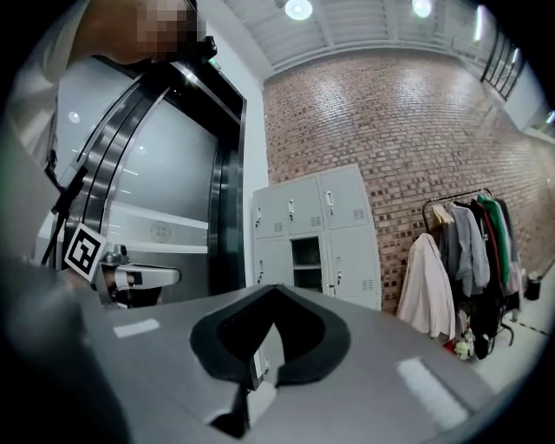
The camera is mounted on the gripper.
distance from camera to the point at (x=236, y=304) in inches? No need to be exact. Return JSON. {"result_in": 3}
Does the point at (x=247, y=293) fall at a range of less than 7 in from the camera? Return JSON. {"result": true}
Based on this photo, what's the distance between the point at (x=225, y=307) and the point at (x=247, y=293) in inches? No need to be exact. Return JSON. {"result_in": 1}
